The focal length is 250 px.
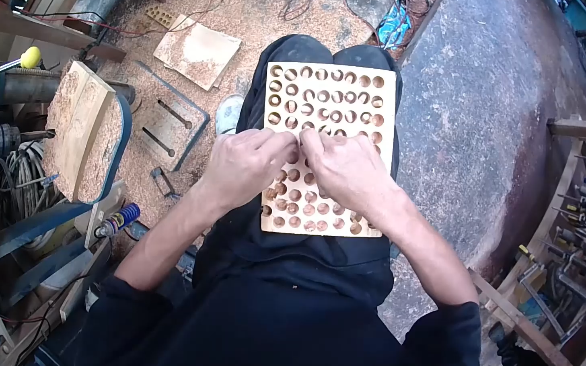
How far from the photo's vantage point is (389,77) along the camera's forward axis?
0.293m

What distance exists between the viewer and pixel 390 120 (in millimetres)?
304

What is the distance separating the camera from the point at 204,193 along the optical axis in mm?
277

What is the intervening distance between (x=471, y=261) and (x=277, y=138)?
1066mm

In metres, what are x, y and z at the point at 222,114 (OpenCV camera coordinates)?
(-0.219, -0.211, 0.721)

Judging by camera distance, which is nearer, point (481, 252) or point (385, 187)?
point (385, 187)

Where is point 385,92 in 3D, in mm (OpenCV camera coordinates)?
(122, -120, 297)

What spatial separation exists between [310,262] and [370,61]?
307 millimetres

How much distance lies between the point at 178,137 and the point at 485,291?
1.262m

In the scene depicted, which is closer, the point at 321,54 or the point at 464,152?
the point at 321,54

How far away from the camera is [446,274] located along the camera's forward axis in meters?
0.266

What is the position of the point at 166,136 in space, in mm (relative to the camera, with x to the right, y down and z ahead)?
(-419, -150, 731)

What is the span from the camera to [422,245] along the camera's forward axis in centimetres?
26.5

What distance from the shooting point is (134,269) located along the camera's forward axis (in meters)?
0.269

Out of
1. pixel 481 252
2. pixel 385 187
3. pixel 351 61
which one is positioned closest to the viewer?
pixel 385 187

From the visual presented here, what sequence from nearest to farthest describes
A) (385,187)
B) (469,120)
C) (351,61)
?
1. (385,187)
2. (351,61)
3. (469,120)

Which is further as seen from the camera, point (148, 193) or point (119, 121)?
point (148, 193)

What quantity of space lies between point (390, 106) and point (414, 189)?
58.9 centimetres

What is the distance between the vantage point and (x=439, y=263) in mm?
266

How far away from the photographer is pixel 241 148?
10.09 inches

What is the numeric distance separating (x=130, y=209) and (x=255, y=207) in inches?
28.03

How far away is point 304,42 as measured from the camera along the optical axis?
1.042 ft

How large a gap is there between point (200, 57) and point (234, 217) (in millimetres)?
596
